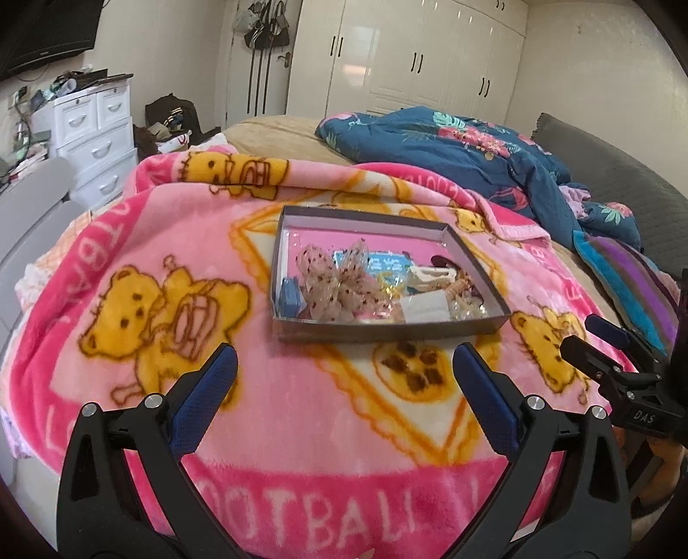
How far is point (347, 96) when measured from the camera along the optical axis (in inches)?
86.05

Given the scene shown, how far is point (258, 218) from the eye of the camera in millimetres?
422

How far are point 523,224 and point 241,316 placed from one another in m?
0.699

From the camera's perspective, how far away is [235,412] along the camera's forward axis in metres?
0.188

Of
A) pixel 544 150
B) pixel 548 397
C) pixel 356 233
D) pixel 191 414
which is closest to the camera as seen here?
pixel 191 414

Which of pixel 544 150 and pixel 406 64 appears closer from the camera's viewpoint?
pixel 544 150

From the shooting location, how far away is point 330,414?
20.9cm

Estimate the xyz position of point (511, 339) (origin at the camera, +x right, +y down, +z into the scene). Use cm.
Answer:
(24.2, 9.5, 32.1)

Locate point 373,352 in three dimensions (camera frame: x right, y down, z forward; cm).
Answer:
(3.1, 8.4, 27.3)

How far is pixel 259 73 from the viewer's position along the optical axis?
91.68 inches

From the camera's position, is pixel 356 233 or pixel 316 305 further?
pixel 356 233

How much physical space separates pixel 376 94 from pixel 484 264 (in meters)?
2.461

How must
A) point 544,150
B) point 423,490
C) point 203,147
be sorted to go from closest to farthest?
1. point 423,490
2. point 203,147
3. point 544,150

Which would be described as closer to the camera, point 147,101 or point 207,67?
point 147,101

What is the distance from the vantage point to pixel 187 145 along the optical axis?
4.634 feet

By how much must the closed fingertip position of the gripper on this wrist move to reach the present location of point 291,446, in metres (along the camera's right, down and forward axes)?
(-0.042, 0.105, 0.048)

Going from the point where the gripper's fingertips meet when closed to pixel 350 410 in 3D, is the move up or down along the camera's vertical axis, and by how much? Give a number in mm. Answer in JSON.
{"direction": "down", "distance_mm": 87}

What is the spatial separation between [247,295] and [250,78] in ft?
10.761

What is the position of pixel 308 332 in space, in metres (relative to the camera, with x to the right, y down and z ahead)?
(-0.035, 0.056, 0.251)

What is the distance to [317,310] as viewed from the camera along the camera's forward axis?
256 mm

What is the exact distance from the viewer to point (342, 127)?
83.5 centimetres

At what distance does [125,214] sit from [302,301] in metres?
0.290

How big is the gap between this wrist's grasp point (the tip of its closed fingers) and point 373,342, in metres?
0.161

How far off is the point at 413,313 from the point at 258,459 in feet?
0.711

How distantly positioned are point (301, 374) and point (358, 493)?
0.408ft

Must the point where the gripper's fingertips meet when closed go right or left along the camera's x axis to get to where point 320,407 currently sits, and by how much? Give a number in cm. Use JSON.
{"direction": "left", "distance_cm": 2.1}

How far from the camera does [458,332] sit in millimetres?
296
